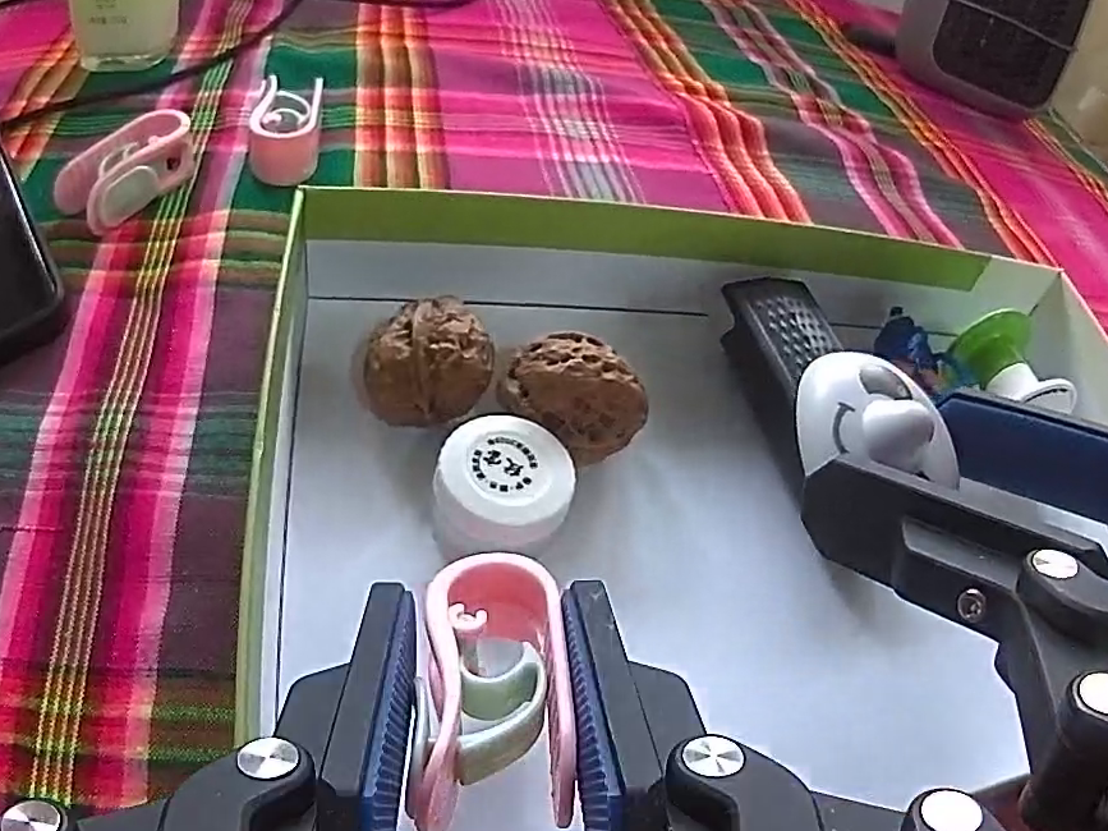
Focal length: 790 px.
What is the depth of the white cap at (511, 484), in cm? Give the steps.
Actual span ≈ 2.7 cm
Endpoints: (433, 488), (576, 481)
Apparent span = sqrt((576 - 433)^2 + (488 - 481)^2) = 143 px
Depth = focal length * actual span / apparent span = 790 * 2.7 / 143 = 14.9 cm
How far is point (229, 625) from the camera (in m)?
0.141
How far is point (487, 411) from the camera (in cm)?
16.5
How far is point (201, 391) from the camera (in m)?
0.177
